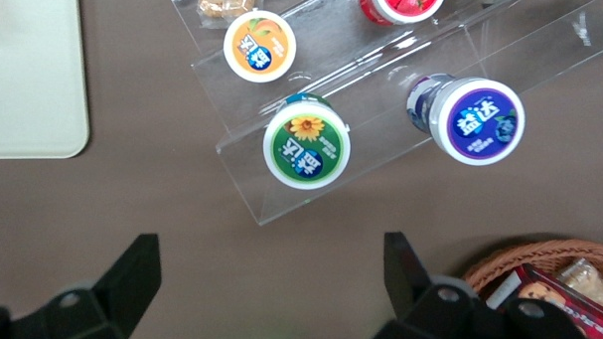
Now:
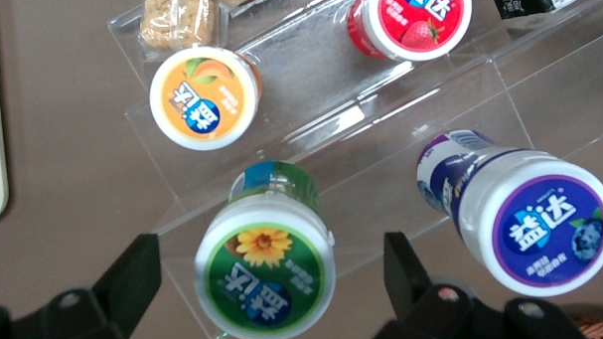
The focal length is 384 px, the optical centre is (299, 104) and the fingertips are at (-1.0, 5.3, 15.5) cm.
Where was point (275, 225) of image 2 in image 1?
[314, 115]
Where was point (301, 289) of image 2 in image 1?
[328, 155]
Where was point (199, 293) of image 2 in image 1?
[266, 156]
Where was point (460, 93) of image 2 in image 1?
[439, 48]
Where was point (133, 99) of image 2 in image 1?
[188, 58]
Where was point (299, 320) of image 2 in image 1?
[327, 175]
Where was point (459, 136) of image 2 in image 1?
[436, 76]
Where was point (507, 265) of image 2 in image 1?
[455, 144]
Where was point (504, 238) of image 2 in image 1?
[453, 127]
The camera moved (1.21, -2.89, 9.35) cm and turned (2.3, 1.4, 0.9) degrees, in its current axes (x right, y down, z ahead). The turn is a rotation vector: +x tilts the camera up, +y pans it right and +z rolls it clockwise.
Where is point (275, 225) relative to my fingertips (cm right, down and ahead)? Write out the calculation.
In image 1: (314, 115)
Lens distortion: small
With the camera's turn undone = (314, 115) rotated by (-2.3, -1.4, -0.9) degrees = (305, 130)
Parallax in y = 130 − 225 = -95 px
Pixels from centre = 130 − 104 = 26 px
Depth = (focal length × move down − pixels from centre × move ahead) / parallax = (384 × (-2.89) − 26 × 9.35) / (-95) = (-1109.76 − 243.1) / (-95) = -1352.86 / (-95) = 14.2 cm
Right of the camera = (x − centre x) × depth / focal length = (275 − 299) × 14.2 / 384 = -0.9 cm
Down from the camera = (y − centre y) × depth / focal length = (225 − 104) × 14.2 / 384 = 4.5 cm
Offset = (right, down, depth) − fingertips = (-0.9, 4.5, 14.2) − (-1.0, 5.3, 15.5) = (0.1, -0.8, -1.3) cm
Between the fingers? maybe
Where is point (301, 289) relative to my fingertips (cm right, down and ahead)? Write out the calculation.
In image 1: (328, 155)
Lens distortion: small
With the camera's turn undone = (328, 155) rotated by (-2.3, -1.4, -0.9) degrees = (320, 170)
Parallax in y = 170 − 289 = -119 px
Pixels from centre = 170 − 104 = 66 px
Depth = (focal length × move down − pixels from centre × move ahead) / parallax = (384 × (-2.89) − 66 × 9.35) / (-119) = (-1109.76 − 617.1) / (-119) = -1726.86 / (-119) = 14.5 cm
Right of the camera = (x − centre x) × depth / focal length = (301 − 299) × 14.5 / 384 = 0.1 cm
Down from the camera = (y − centre y) × depth / focal length = (289 − 104) × 14.5 / 384 = 7.0 cm
Offset = (right, down, depth) − fingertips = (0.1, 7.0, 14.5) − (-1.0, 5.3, 15.5) = (1.1, 1.7, -1.0) cm
Between the fingers? maybe
